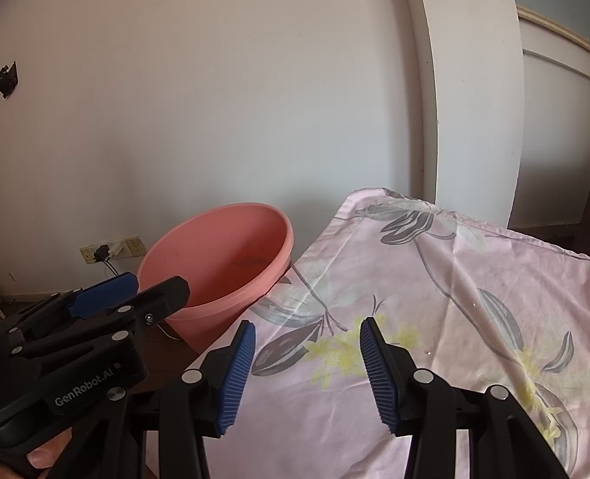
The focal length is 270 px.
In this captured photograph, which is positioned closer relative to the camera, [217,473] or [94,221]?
[217,473]

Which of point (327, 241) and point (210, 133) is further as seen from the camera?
point (210, 133)

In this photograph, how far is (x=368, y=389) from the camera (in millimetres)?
183

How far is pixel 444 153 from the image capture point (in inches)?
21.60

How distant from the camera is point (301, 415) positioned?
0.574 feet

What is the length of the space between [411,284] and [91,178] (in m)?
1.050

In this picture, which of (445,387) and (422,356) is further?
(422,356)

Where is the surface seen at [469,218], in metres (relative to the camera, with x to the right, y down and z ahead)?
(0.235, -0.032, 0.308)

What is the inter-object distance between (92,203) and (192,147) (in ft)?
1.726

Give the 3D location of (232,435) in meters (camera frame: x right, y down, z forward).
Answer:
(-0.051, 0.153, 0.166)

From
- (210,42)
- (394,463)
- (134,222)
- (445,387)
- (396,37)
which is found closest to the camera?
(445,387)

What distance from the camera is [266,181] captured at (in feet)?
2.489

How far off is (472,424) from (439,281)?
226 millimetres

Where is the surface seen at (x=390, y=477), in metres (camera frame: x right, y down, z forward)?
(0.063, 0.159, 0.118)

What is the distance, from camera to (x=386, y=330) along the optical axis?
22.6cm

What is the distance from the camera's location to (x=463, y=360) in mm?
179

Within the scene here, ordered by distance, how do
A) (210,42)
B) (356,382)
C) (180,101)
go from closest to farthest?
(356,382) → (210,42) → (180,101)

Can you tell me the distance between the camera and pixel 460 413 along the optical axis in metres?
0.057

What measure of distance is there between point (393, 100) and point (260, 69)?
1.127 feet

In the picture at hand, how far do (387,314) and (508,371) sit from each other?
13.2 cm

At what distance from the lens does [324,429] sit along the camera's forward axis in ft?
0.534

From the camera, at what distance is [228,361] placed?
86 mm

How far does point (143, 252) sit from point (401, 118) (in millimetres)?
994
